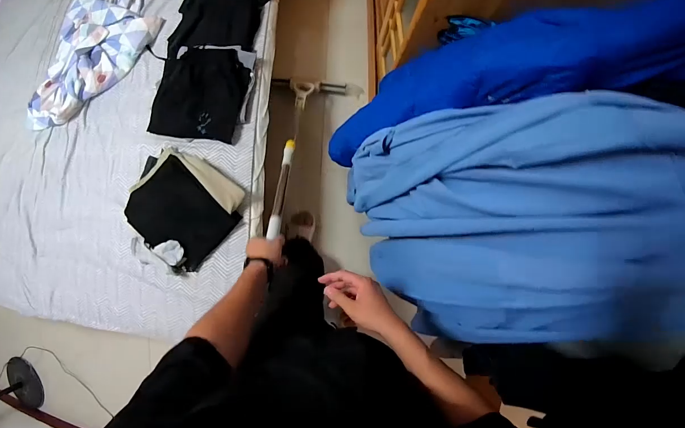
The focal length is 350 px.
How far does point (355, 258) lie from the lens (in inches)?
54.66

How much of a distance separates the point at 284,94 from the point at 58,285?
1.212 metres

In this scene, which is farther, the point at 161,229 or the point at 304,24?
the point at 304,24

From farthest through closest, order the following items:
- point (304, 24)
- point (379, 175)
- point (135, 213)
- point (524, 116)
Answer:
point (304, 24)
point (135, 213)
point (379, 175)
point (524, 116)

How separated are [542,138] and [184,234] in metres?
0.941

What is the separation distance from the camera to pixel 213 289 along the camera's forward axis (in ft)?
3.180

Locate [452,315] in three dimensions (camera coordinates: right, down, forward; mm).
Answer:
(199, 179, 578)

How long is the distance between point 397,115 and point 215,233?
0.632m

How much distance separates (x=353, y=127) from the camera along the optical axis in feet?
2.737

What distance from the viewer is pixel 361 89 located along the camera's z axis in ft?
5.047

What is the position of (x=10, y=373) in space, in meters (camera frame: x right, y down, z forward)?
(-2.051, 1.017, 1.221)

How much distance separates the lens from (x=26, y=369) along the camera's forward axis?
1242 mm

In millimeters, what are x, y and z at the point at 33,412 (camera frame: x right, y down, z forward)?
(-1814, 1212, 1168)

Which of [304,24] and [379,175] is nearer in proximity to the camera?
[379,175]

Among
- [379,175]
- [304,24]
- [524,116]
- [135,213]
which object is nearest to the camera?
[524,116]

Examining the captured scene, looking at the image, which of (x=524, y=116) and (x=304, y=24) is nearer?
(x=524, y=116)

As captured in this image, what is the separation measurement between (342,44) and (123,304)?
1534 mm

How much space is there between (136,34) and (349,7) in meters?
1.167

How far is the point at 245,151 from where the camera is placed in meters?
1.020

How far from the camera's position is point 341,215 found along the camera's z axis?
4.855 ft

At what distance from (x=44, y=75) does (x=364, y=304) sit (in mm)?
1532

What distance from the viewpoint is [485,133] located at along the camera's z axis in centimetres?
40.3

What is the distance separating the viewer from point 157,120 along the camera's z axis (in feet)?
3.228
